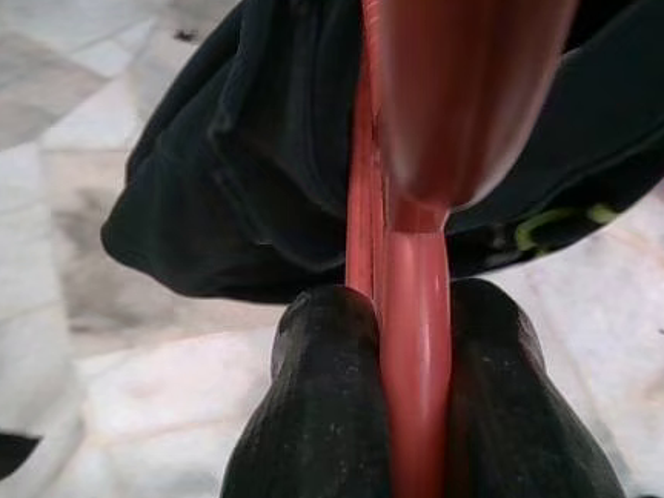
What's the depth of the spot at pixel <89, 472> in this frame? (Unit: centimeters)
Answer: 72.5 centimetres.
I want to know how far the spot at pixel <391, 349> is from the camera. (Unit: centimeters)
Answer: 7.0 centimetres.
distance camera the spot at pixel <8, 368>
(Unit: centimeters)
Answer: 79.4 centimetres.
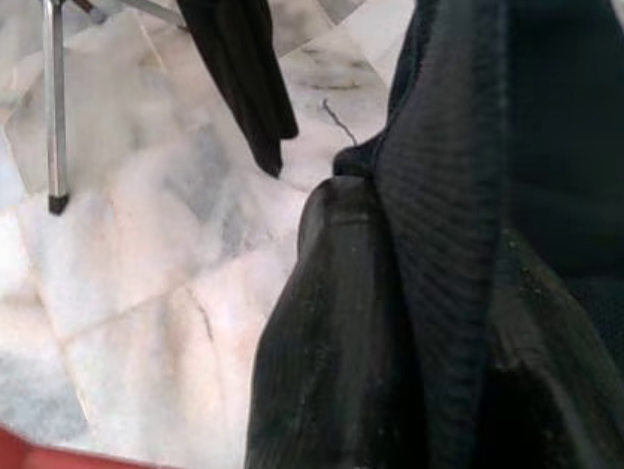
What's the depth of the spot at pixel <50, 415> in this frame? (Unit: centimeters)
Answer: 80.5 centimetres.
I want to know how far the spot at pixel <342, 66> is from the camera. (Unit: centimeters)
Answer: 100.9 centimetres.
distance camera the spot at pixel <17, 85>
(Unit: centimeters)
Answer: 102.0 centimetres.
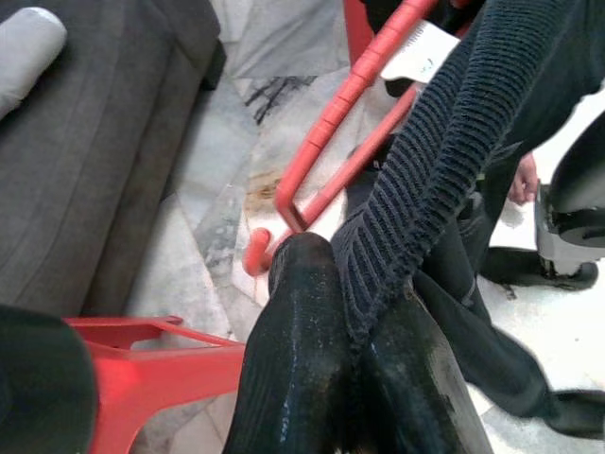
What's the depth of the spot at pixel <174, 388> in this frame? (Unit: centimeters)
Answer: 51.9 centimetres.
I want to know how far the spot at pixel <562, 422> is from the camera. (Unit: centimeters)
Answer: 57.4 centimetres.
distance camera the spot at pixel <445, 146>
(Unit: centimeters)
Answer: 6.3 centimetres.
